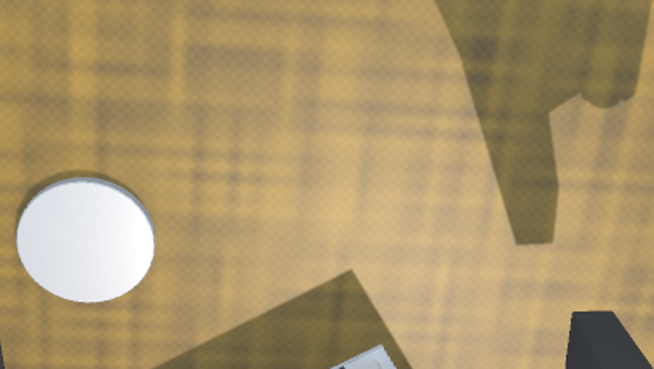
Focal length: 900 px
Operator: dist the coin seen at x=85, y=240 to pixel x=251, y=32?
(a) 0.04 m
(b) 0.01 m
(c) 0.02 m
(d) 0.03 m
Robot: a
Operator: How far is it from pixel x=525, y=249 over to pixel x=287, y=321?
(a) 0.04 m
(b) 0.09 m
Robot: a
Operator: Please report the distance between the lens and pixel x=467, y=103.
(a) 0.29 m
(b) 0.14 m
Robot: b
